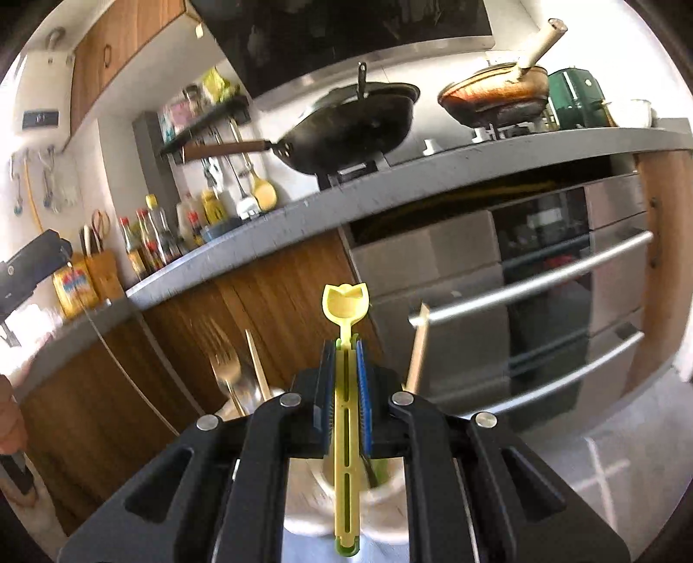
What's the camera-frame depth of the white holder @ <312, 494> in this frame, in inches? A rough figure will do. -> about 6 in
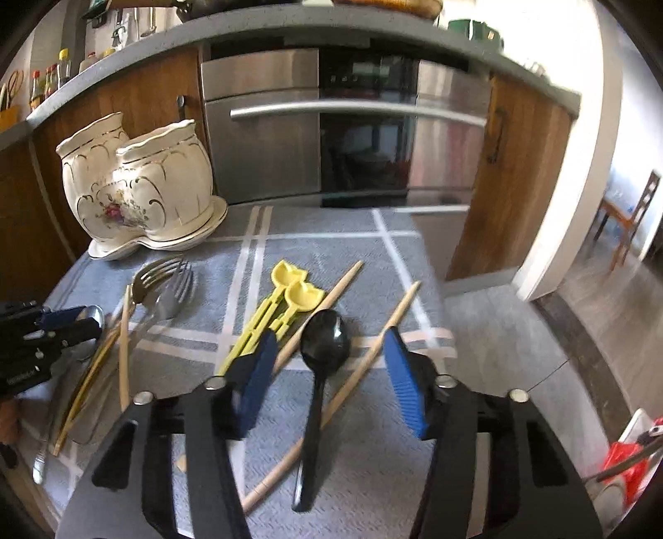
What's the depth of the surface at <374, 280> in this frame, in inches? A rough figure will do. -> about 8 in
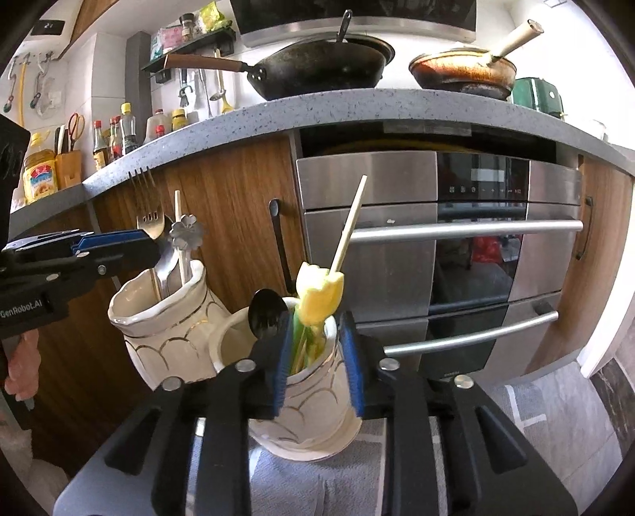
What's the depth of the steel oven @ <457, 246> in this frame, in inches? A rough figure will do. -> about 14 in
